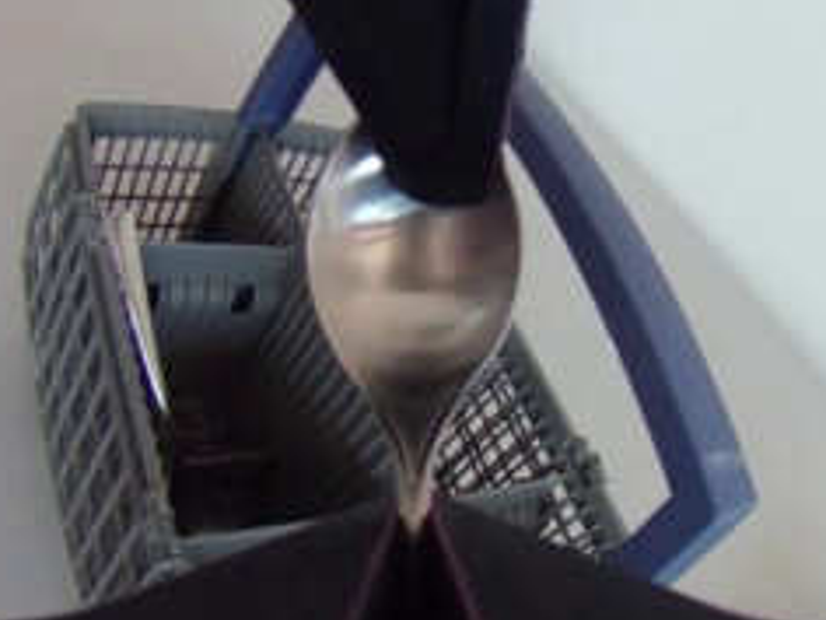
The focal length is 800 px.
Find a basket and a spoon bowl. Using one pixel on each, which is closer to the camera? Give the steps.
Basket: at (124, 310), depth ≈ 22.6 cm
Spoon bowl: at (414, 292), depth ≈ 10.1 cm
Comparison: 10.1 < 22.6
Closer: spoon bowl
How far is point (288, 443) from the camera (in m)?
0.284
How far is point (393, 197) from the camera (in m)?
0.101
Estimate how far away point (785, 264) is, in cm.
71.9
